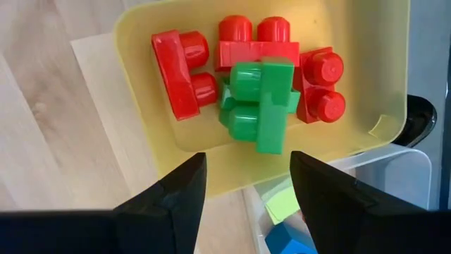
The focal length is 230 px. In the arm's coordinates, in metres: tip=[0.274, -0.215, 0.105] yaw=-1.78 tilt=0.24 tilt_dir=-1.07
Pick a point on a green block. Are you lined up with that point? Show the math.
Green block: at (261, 106)
Going straight down, the gripper lands at: (215, 123)
Offset right in the image ~ 0.021 m
Offset up in the image ~ 0.023 m
Image right, in the arm's axes = (cos(yaw), sin(yaw)) = (cos(-1.78), sin(-1.78)) = (-0.208, -0.978)
Image up, in the arm's axes = (-sin(yaw), cos(yaw)) = (0.978, -0.208)
Move = offset right * image right + offset up * image up = 0.021 * (-0.208, -0.978) + 0.023 * (0.978, -0.208) = (0.018, -0.025) m
New position = tip + move = (0.274, -0.215) + (0.018, -0.025) = (0.292, -0.240) m
Distance to move = sqrt(0.018**2 + (-0.025)**2) = 0.031 m
Lined up (within 0.02 m)? 0.031 >= 0.02, so no
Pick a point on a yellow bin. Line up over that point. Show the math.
Yellow bin: at (373, 77)
Going straight down, the gripper lands at: (215, 123)
Offset right in the image ~ 0.125 m
Offset up in the image ~ 0.042 m
Image right, in the arm's axes = (cos(yaw), sin(yaw)) = (cos(-1.78), sin(-1.78)) = (-0.208, -0.978)
Image up, in the arm's axes = (-sin(yaw), cos(yaw)) = (0.978, -0.208)
Move = offset right * image right + offset up * image up = 0.125 * (-0.208, -0.978) + 0.042 * (0.978, -0.208) = (0.015, -0.131) m
New position = tip + move = (0.274, -0.215) + (0.015, -0.131) = (0.289, -0.346) m
Distance to move = sqrt(0.015**2 + (-0.131)**2) = 0.132 m
Already lined up (within 0.02 m)? 0.132 >= 0.02, so no
